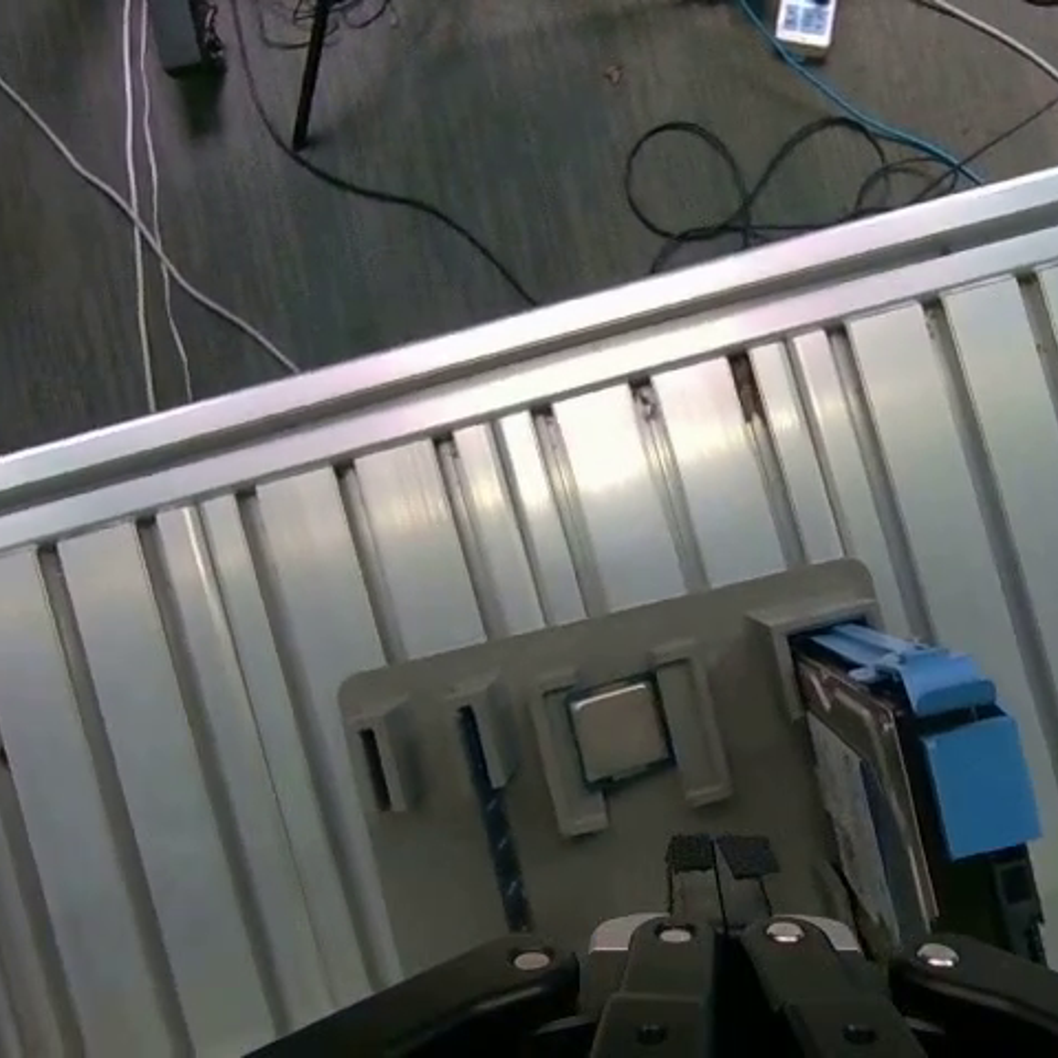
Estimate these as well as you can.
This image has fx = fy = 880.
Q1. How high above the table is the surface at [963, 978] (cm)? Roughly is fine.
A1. It's 23 cm up.

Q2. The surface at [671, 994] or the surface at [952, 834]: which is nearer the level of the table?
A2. The surface at [952, 834] is lower.

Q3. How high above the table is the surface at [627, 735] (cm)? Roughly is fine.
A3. Its height is 2 cm.

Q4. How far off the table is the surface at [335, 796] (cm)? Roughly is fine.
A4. Its height is 0 cm.

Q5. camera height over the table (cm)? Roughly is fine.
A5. It's 34 cm up.

